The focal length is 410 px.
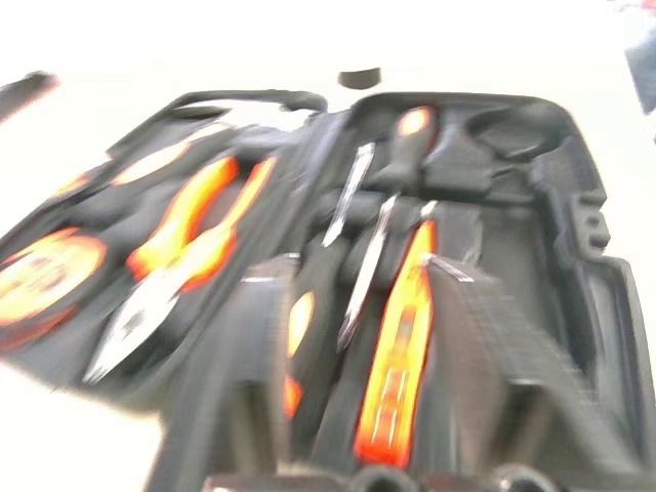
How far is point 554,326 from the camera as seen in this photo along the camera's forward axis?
0.540ft

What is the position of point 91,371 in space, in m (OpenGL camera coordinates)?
(-0.091, -0.048, -0.155)

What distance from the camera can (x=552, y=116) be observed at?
0.233 metres

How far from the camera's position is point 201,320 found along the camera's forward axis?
0.524 ft

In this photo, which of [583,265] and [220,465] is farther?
[583,265]

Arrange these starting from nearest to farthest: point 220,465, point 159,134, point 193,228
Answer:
point 220,465
point 193,228
point 159,134

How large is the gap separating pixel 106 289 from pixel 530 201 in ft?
0.701

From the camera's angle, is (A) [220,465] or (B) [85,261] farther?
(B) [85,261]

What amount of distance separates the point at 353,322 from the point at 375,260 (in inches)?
1.27

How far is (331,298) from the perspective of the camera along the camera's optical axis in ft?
0.573

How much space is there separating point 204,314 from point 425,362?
0.286 feet

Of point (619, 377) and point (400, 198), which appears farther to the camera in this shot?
point (400, 198)

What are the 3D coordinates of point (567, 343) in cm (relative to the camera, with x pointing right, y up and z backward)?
(9.3, -3.8, -15.6)

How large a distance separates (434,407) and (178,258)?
0.128 meters

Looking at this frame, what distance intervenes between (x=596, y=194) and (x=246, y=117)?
0.223 m

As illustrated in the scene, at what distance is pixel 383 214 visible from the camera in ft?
0.671

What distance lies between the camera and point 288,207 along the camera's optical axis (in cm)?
20.5

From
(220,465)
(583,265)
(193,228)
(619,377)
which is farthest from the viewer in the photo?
(193,228)

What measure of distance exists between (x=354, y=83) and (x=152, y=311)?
0.210m

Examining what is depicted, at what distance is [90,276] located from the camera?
7.29 inches

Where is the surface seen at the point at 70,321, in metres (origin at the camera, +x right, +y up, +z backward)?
(-0.108, -0.031, -0.168)

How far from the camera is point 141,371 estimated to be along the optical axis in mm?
153

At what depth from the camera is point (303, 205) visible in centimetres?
20.8
